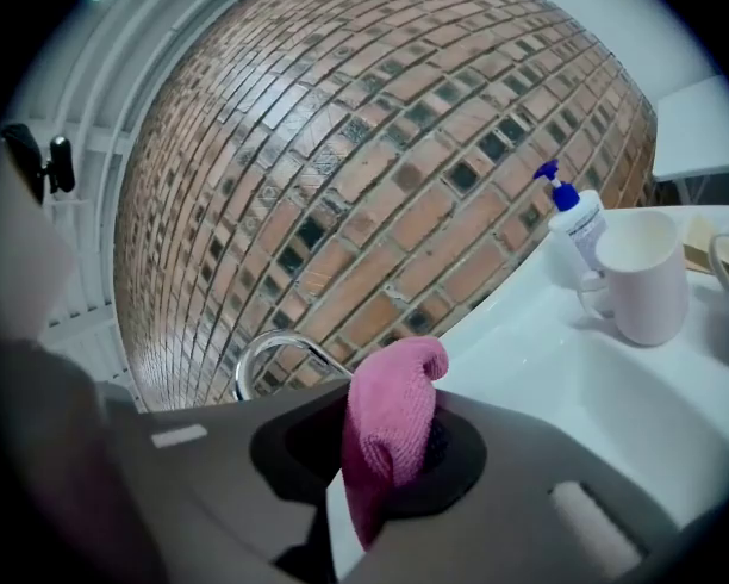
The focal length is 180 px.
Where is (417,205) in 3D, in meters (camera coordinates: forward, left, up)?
(0.253, -0.080, 0.132)

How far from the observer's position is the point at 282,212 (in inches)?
11.68

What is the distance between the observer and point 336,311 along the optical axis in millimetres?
322

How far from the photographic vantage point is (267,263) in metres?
0.33

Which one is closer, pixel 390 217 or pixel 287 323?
pixel 390 217

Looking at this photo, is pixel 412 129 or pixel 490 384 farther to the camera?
pixel 412 129

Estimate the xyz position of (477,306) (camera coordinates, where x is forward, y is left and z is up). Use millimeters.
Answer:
(269, -187, -25)

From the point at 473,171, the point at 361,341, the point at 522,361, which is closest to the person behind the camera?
the point at 522,361

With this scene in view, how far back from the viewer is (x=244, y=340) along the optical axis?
1.290ft

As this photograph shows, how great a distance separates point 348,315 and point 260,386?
14.10 inches

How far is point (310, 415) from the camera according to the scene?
62mm

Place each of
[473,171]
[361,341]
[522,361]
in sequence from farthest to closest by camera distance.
[361,341]
[473,171]
[522,361]

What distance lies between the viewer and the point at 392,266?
28.3 cm

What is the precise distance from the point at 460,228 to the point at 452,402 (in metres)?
0.26

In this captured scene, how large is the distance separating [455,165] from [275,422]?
1.124ft

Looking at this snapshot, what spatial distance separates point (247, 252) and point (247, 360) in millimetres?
243

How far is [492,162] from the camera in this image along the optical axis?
20.9cm

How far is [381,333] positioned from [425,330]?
0.08 m

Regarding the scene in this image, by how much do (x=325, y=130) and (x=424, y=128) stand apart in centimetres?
16.5

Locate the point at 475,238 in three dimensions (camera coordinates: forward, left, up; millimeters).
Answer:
(246, -173, 83)

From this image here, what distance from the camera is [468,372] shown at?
0.23 metres

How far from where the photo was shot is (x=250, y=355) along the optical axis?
7.40 inches

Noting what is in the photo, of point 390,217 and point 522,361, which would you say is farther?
point 390,217
